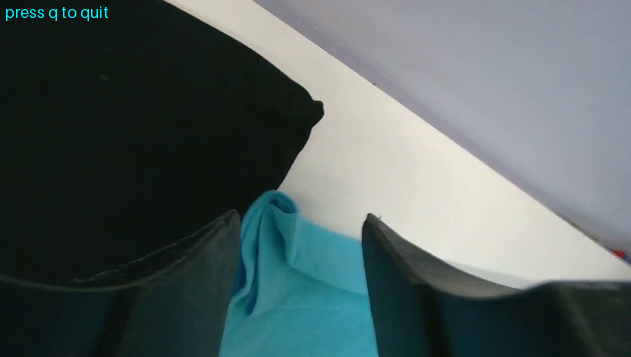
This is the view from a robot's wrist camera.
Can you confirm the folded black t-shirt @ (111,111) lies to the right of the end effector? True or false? False
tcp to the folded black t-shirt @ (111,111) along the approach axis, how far About 48 millimetres
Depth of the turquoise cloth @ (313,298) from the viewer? About 244 millimetres
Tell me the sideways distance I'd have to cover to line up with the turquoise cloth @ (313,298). 5 millimetres right
